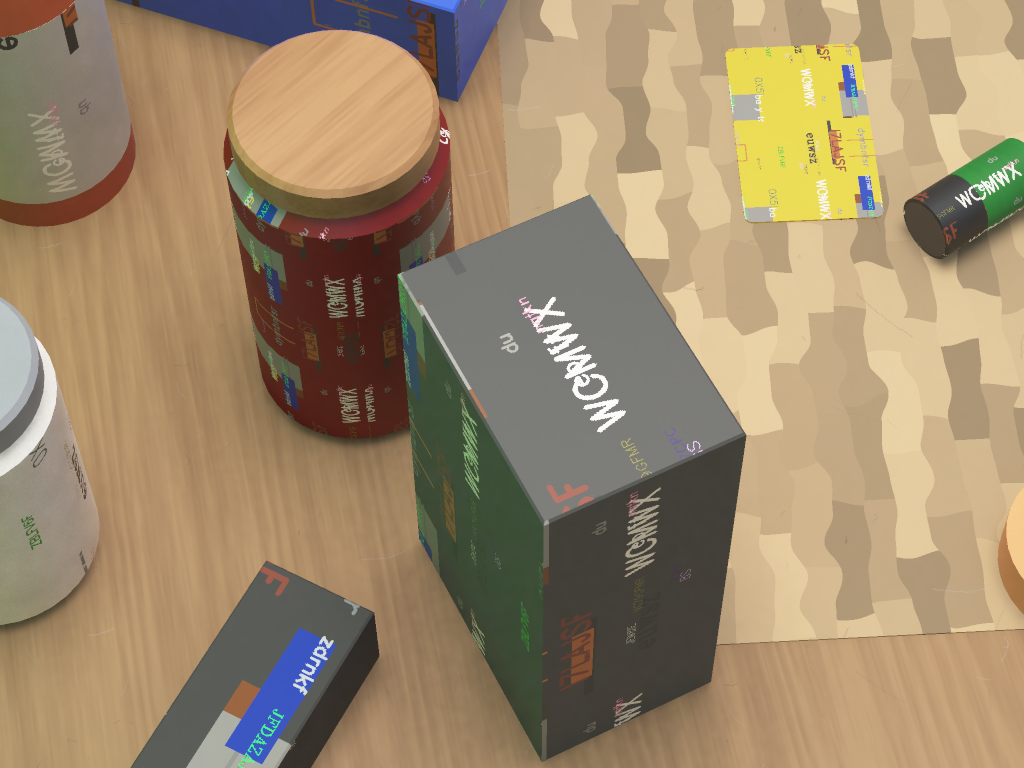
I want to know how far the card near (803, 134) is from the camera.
98.3 centimeters.
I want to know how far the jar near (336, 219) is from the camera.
79.8 centimeters.
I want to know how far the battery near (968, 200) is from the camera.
93.6 centimeters.
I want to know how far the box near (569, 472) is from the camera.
71.0 centimeters.
